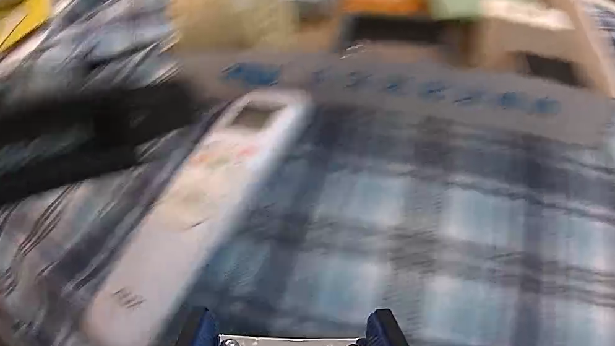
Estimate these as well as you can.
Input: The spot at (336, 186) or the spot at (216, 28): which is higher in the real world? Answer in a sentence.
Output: The spot at (216, 28) is higher.
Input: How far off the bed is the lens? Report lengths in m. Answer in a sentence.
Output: It's 0.138 meters up.
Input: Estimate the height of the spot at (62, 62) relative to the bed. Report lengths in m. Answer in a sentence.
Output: It's 0.027 meters up.
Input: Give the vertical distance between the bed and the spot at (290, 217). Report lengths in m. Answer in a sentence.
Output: Its height is 0.000 meters.
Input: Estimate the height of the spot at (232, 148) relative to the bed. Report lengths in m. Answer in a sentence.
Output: Its height is 0.016 meters.
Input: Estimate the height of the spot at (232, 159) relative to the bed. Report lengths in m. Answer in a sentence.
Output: Its height is 0.016 meters.
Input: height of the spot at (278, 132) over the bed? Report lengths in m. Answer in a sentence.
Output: It's 0.017 meters up.
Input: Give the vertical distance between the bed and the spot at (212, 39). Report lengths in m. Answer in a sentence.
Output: Its height is 0.043 meters.
